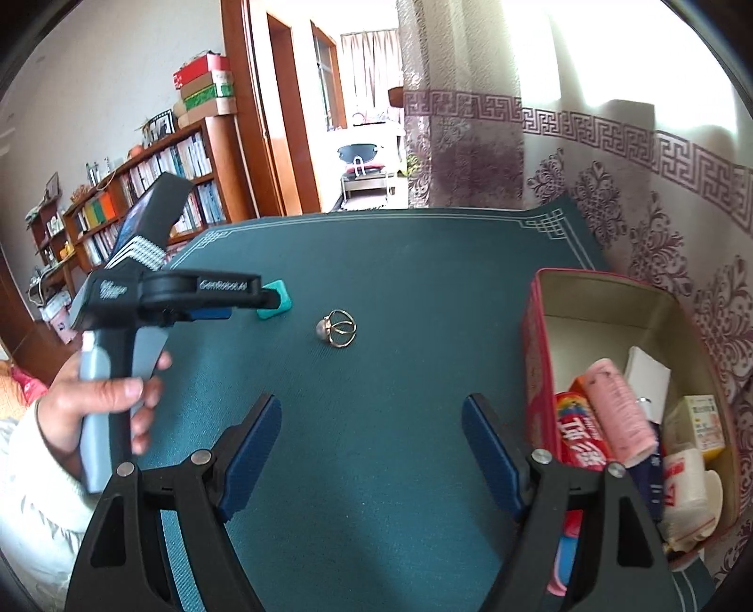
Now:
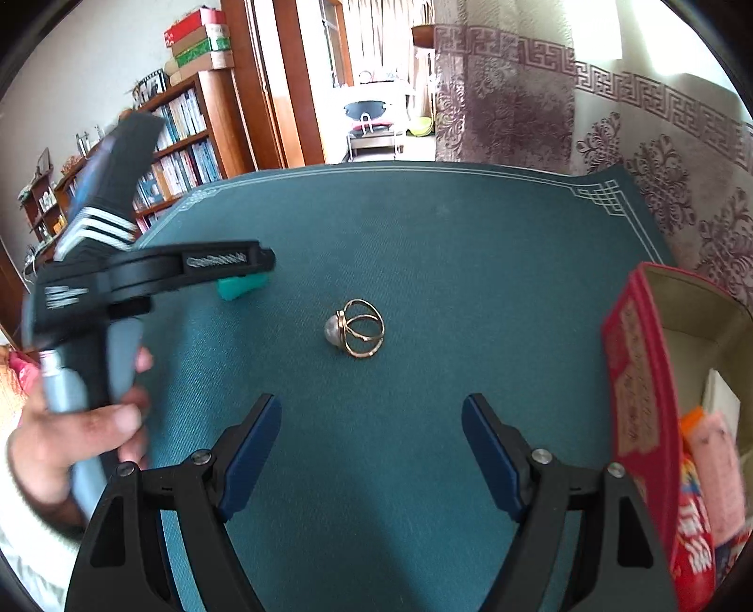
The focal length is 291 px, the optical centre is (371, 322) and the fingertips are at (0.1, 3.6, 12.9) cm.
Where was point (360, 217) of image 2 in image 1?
[342, 254]
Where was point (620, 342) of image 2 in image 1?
[527, 333]
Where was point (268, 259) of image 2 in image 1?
[268, 294]
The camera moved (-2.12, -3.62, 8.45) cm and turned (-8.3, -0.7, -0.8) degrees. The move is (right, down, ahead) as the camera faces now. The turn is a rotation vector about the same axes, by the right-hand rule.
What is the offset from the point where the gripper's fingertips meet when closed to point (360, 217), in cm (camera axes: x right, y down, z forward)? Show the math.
Same point in image 1: (342, 254)
Lens distortion: small
Without the rotation = (342, 254) rotated by (8.3, 0.7, 0.8) degrees = (346, 207)
Disparity in x = 346 − 360 = -14 px
Pixels from centre = 346 − 371 = -25 px
Depth = (focal length × move right − pixels from centre × move ahead) / disparity = (291 × (-2.12) − (-25) × 8.45) / (-14) = (-616.92 − (-211.25)) / (-14) = -405.67 / (-14) = 29.0 cm
Right of the camera ≈ -1.2 cm
Down from the camera ≈ -10.9 cm
Offset = (right, down, depth) − fingertips = (-1.2, -10.9, 29.0) − (0.1, 3.6, 12.9) = (-1.3, -14.5, 16.1) cm
Between the fingers? no
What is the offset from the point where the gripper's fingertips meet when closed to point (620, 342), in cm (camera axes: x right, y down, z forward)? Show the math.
Same point in image 1: (527, 333)
Lens distortion: too large to triangulate
Depth ≈ 13.1 cm
Right of the camera ≈ 15.5 cm
Down from the camera ≈ 1.3 cm
Offset = (right, down, depth) − fingertips = (15.5, 1.3, 13.1) − (0.1, 3.6, 12.9) = (15.4, -2.3, 0.2) cm
Between the fingers? no
